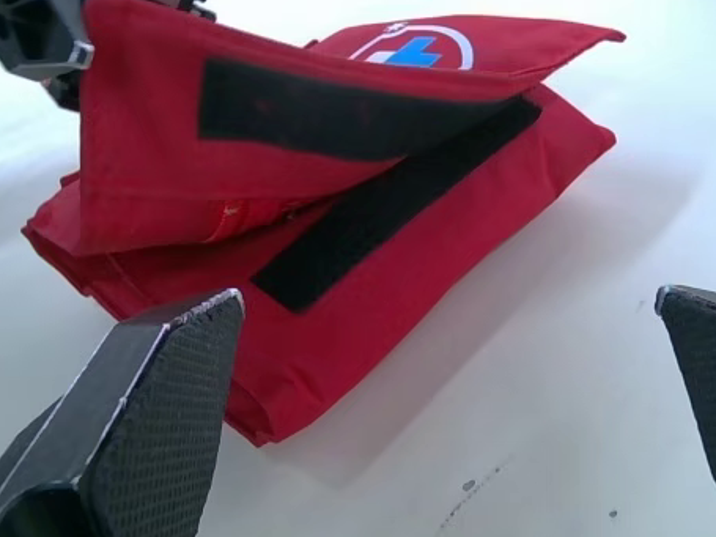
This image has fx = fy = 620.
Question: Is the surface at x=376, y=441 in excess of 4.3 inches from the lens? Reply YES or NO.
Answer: YES

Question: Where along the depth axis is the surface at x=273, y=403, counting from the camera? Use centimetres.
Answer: 17.8 centimetres

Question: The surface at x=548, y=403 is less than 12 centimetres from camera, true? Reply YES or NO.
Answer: NO

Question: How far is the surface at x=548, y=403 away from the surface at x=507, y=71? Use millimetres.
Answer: 114 millimetres

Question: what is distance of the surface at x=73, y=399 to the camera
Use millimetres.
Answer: 68 millimetres

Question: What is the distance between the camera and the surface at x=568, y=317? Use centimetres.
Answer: 20.3 centimetres

